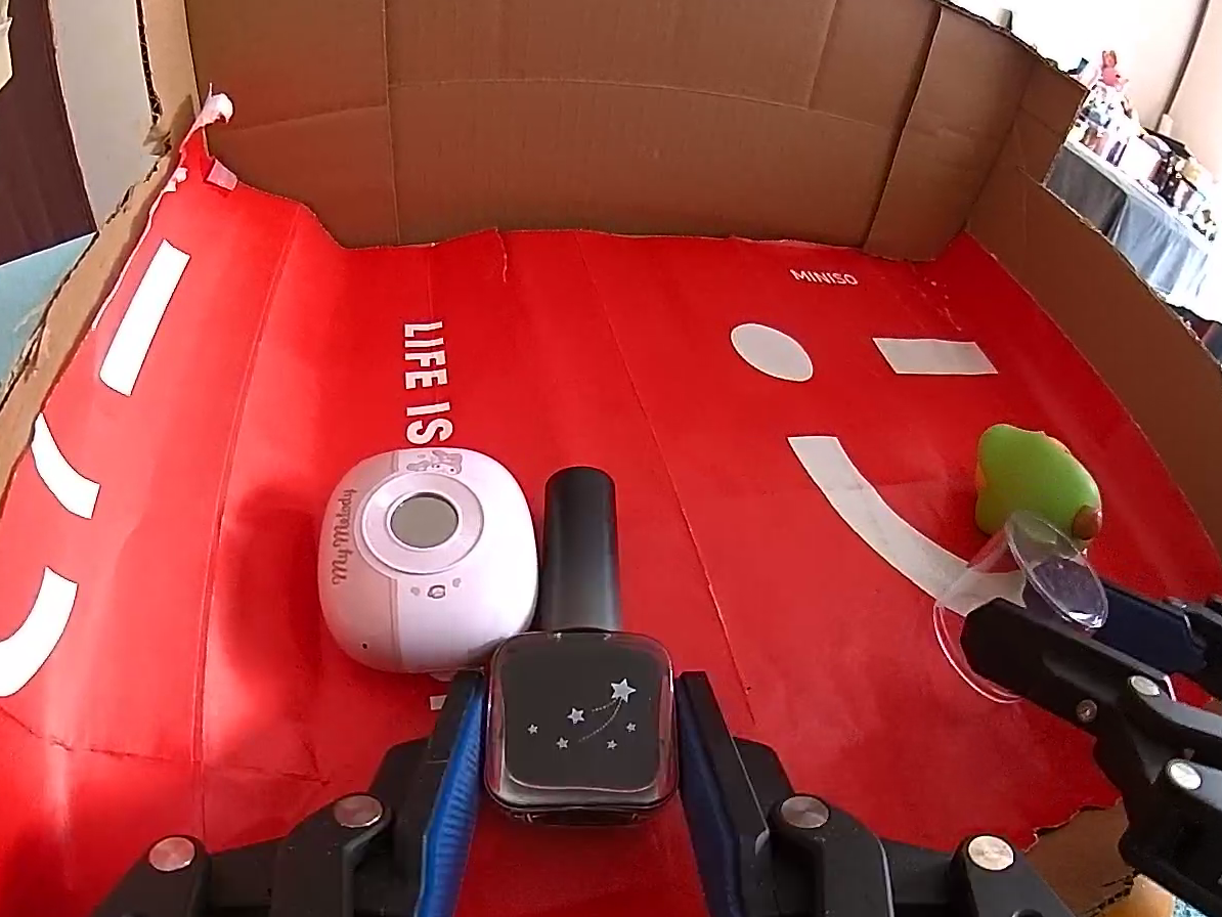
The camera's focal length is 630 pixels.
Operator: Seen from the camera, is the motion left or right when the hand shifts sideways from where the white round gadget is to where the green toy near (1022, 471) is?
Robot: right
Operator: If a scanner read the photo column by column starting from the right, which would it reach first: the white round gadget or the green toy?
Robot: the green toy
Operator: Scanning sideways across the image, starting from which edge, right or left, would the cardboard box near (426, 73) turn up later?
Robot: right
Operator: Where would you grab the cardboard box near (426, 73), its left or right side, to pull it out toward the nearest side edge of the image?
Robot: left
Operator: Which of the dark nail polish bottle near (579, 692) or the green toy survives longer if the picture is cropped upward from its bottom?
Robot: the green toy
